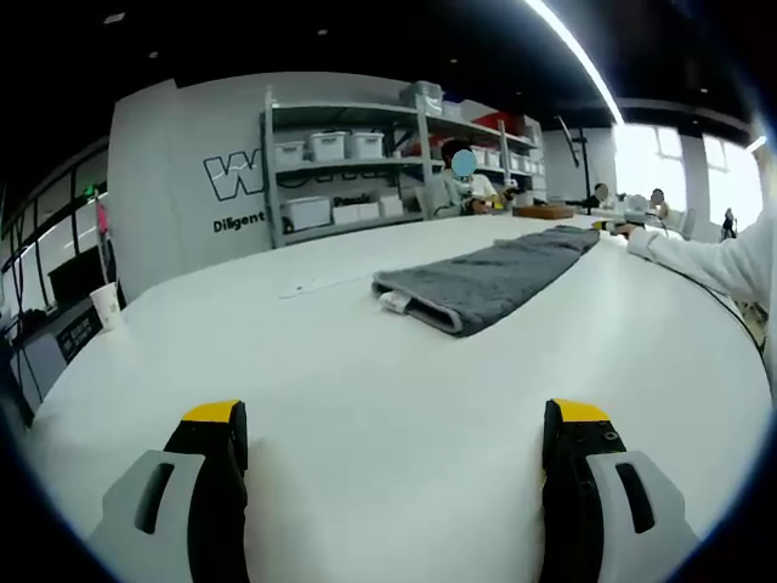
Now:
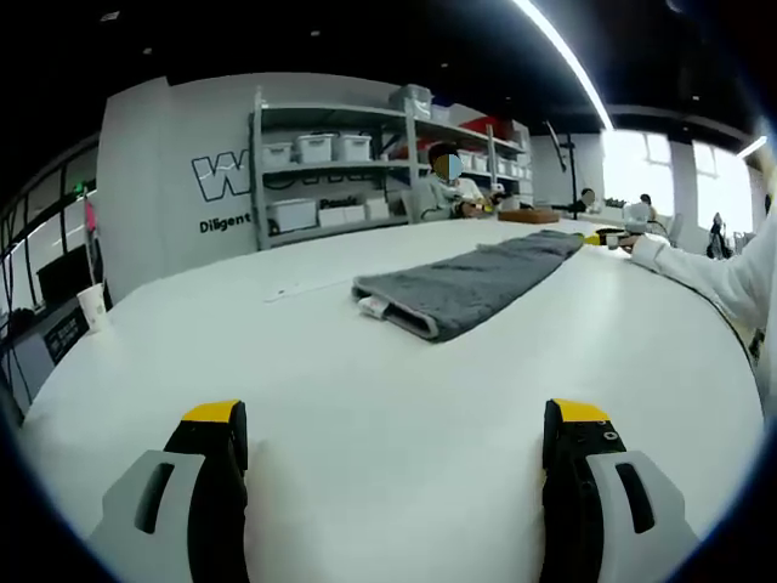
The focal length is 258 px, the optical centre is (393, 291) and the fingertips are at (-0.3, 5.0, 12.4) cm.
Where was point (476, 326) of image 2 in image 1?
[499, 320]
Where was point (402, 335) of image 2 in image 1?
[424, 330]
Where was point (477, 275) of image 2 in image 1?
[498, 269]
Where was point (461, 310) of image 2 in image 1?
[485, 304]
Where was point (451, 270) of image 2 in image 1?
[469, 265]
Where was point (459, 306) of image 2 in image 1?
[482, 300]
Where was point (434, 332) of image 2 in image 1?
[457, 326]
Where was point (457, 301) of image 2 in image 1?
[480, 295]
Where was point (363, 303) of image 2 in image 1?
[385, 298]
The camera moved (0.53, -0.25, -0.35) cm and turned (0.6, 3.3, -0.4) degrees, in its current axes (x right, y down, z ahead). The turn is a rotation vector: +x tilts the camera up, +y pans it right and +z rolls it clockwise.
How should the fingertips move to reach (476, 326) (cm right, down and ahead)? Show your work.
Match in image 1: (499, 320)
Lens distortion: small
With the camera's turn undone = (499, 320) rotated by (-0.6, -3.3, 0.4) degrees = (482, 323)
Parallax in x = 482 - 476 = 6 px, too small to triangulate
Estimated depth ≈ 22.6 cm
Right of the camera ≈ 7.6 cm
Down from the camera ≈ 3.2 cm
From the fingertips = (right, down, depth) - fingertips = (7.6, 3.2, 22.6) - (-0.3, 5.0, 12.4) = (7.9, -1.8, 10.2) cm
Between the fingers? no
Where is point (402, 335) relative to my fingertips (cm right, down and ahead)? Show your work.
Match in image 1: (424, 330)
Lens distortion: small
With the camera's turn undone = (424, 330) rotated by (-0.6, -3.3, 0.4) degrees = (409, 333)
Parallax in x = 409 - 402 = 7 px, too small to triangulate
Estimated depth ≈ 22.2 cm
Right of the camera = (x - centre x) * depth / focal length = (402 - 393) * 22.2 / 258 = 0.8 cm
Down from the camera = (y - centre y) * depth / focal length = (335 - 291) * 22.2 / 258 = 3.8 cm
From the fingertips = (right, down, depth) - fingertips = (0.8, 3.8, 22.2) - (-0.3, 5.0, 12.4) = (1.1, -1.2, 9.8) cm
Between the fingers? no
